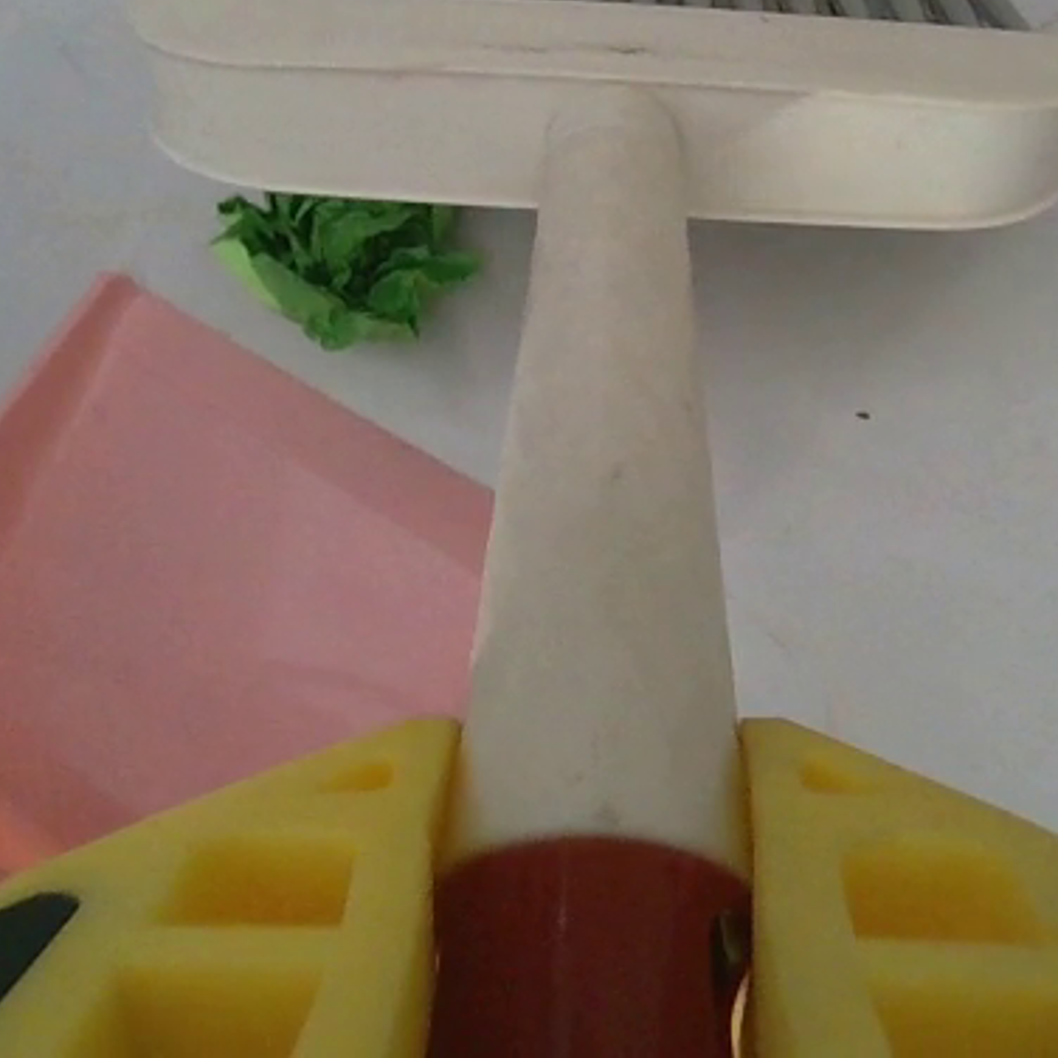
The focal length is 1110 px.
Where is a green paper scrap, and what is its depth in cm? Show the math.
Position in the image: (355, 271)
Edges: (227, 265), (463, 281)
Apparent size = √((463 − 227)² + (281 − 265)²) = 237 px
Physical size ≈ 5.1 cm
Depth = focal length × physical size ÷ apparent size = 1110 × 5.1 ÷ 237 = 23.9 cm
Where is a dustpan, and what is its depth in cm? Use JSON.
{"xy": [187, 578], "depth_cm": 25.9}
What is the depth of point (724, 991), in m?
0.07
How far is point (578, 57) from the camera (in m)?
0.16
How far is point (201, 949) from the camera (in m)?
0.06
